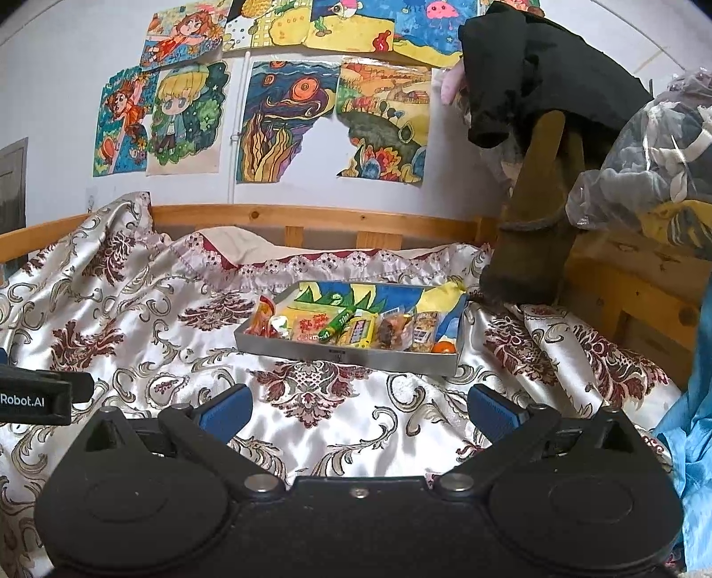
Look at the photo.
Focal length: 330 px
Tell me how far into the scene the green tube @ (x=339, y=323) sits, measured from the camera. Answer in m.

about 0.541 m

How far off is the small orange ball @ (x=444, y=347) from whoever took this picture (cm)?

about 45.7 cm

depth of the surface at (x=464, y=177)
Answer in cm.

about 88.7 cm

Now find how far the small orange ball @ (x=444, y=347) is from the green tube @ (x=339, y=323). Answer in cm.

about 17.7 cm

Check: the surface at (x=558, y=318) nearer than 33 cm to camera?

no

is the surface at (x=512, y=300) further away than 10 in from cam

yes

